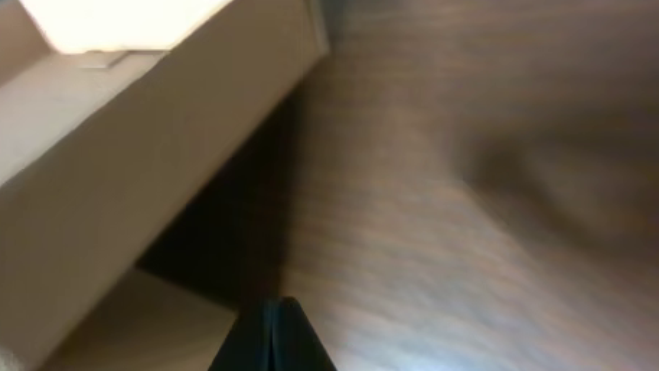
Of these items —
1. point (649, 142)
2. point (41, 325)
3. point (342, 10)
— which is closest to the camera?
point (41, 325)

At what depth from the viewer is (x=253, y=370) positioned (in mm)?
70

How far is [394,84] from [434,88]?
0.57 inches

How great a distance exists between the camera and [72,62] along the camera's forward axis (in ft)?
0.780

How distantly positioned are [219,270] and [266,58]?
0.097 m

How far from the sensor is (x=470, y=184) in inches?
5.93

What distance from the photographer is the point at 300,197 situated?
17.9 centimetres

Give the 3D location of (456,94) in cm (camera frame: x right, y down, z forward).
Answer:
(4.0, -2.9, 15.5)

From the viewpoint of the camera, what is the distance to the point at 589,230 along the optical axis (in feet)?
0.443

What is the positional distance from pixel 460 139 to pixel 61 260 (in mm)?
119

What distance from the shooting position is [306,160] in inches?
7.05

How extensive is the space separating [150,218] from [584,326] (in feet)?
0.388

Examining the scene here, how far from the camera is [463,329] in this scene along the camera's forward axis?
0.486 feet

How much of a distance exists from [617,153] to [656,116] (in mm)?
13

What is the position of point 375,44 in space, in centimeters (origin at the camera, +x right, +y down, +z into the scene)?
(1.6, -5.1, 17.0)

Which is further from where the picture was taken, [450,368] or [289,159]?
[289,159]

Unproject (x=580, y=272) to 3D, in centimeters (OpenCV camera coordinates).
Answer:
(6.7, 2.3, 13.5)

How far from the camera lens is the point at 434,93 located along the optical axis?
6.22 inches

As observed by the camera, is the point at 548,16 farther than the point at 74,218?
Yes

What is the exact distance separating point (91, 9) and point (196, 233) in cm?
12.4

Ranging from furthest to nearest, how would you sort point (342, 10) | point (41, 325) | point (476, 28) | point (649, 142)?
point (342, 10) > point (476, 28) > point (649, 142) > point (41, 325)

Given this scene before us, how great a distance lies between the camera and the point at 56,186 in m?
0.093

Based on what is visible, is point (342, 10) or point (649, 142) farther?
point (342, 10)
